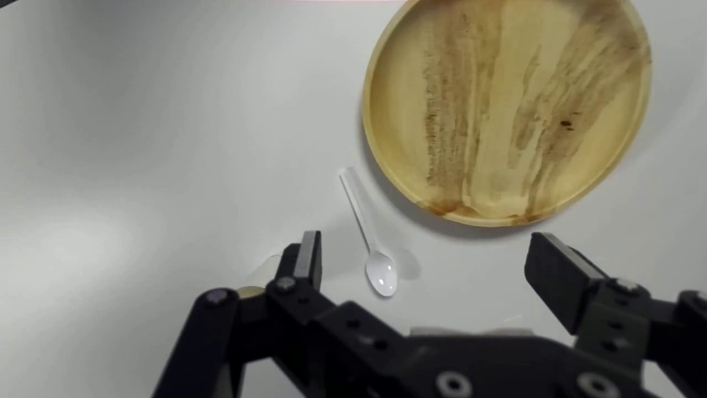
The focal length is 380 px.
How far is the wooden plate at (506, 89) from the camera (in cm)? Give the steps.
Real size ≈ 26.0 cm
Edge pixels: (362, 113), (643, 113)
Size in pixels = 643 − 362 = 281 px
Depth = focal length × real size ÷ size in pixels = 380 × 26.0 ÷ 281 = 35.2 cm
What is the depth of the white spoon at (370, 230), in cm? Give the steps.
Real size ≈ 16.8 cm
Edge pixels: (353, 168), (388, 295)
Size in pixels = √((388 − 353)² + (295 − 168)²) = 132 px
Depth = focal length × real size ÷ size in pixels = 380 × 16.8 ÷ 132 = 48.4 cm
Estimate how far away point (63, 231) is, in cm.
53.0
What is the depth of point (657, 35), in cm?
37.4
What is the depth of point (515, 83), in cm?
37.2
